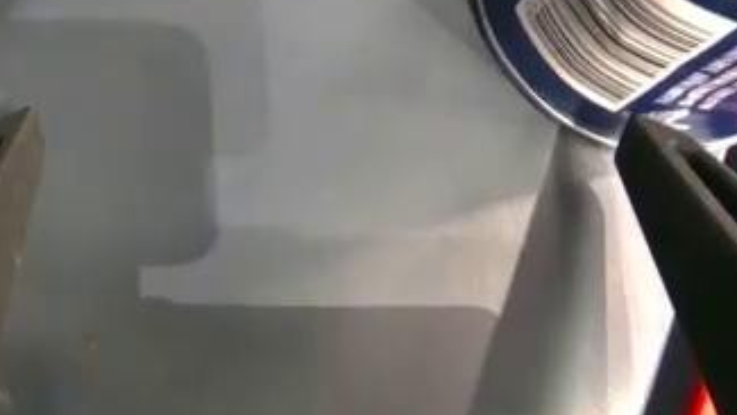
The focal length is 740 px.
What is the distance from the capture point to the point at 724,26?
0.11 meters

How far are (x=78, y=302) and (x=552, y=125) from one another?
3.90 inches

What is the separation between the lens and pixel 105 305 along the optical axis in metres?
0.13

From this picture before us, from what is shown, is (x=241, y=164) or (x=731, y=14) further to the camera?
(x=241, y=164)

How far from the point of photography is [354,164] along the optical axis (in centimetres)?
14.6

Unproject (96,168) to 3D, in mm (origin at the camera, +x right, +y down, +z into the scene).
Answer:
(-51, -7, 135)

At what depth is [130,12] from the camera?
143 millimetres

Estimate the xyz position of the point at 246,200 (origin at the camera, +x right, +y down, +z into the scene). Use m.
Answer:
(-0.024, -0.001, 0.140)

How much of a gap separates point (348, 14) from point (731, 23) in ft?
0.23

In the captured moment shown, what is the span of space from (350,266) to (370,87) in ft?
0.12

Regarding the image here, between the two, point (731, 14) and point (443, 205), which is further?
point (443, 205)

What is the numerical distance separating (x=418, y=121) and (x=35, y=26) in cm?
7.8

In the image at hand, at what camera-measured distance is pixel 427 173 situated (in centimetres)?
14.9

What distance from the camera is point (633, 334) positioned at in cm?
15.2

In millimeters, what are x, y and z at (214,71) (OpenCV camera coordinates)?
(-31, -27, 144)

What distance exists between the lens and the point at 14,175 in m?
0.11

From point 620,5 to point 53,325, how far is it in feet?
0.36

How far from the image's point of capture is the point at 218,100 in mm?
143

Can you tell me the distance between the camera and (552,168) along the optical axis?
155 mm

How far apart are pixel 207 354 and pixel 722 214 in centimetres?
8.5
